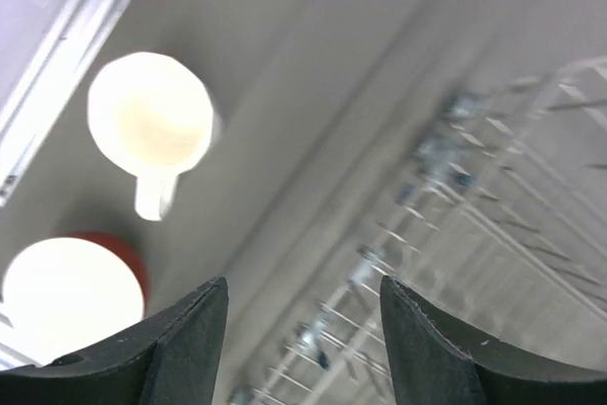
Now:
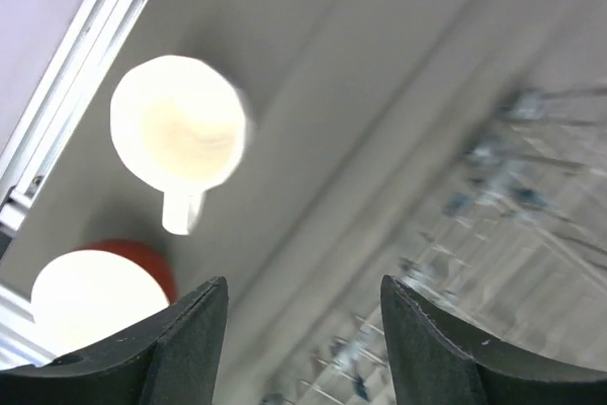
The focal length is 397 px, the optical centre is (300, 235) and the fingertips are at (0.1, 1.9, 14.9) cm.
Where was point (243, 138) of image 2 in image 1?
[211, 126]
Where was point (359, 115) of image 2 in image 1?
[319, 116]
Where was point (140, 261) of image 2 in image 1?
[113, 248]
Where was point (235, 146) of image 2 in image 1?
[203, 132]
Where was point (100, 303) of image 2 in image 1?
[73, 290]
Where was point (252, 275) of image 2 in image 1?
[222, 268]
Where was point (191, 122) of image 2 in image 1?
[164, 120]
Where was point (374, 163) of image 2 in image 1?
[333, 160]
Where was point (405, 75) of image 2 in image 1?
[358, 80]
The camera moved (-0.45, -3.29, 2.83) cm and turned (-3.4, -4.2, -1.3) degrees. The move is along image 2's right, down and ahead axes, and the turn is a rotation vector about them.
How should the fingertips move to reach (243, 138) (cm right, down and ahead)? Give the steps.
Same point in image 1: (211, 126)
Lens distortion: small
Without the rotation = (211, 126) rotated by (3.4, 4.2, 1.3) degrees = (243, 100)
Shift in y = 100 − 138 = -38 px
Pixels from centre = 100 − 235 = -135 px
Depth = (focal length × move down − pixels from centre × move ahead) / shift = (397 × (-3.29) − (-135) × 2.83) / (-38) = (-1306.13 − (-382.05)) / (-38) = -924.08 / (-38) = 24.3 cm
Right of the camera = (x − centre x) × depth / focal length = (243 − 300) × 24.3 / 397 = -3.5 cm
Down from the camera = (y − centre y) × depth / focal length = (138 − 235) × 24.3 / 397 = -5.9 cm
Offset = (right, down, depth) − fingertips = (-3.5, -5.9, 24.3) − (0.1, 1.9, 14.9) = (-3.6, -7.8, 9.4) cm
Between the fingers? no
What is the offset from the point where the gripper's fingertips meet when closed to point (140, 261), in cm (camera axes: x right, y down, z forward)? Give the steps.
Same point in image 1: (113, 248)
Lens distortion: small
Without the rotation = (113, 248) rotated by (3.4, 4.2, 1.3) degrees = (147, 221)
Shift in y = 221 − 261 = -40 px
Pixels from centre = 221 − 235 = -14 px
Depth = (focal length × move down − pixels from centre × move ahead) / shift = (397 × (-3.29) − (-14) × 2.83) / (-40) = (-1306.13 − (-39.62)) / (-40) = -1266.51 / (-40) = 31.7 cm
Right of the camera = (x − centre x) × depth / focal length = (140 − 300) × 31.7 / 397 = -12.8 cm
Down from the camera = (y − centre y) × depth / focal length = (261 − 235) × 31.7 / 397 = 2.1 cm
Offset = (right, down, depth) − fingertips = (-12.8, 2.1, 31.7) − (0.1, 1.9, 14.9) = (-12.9, 0.2, 16.8) cm
Between the fingers? no
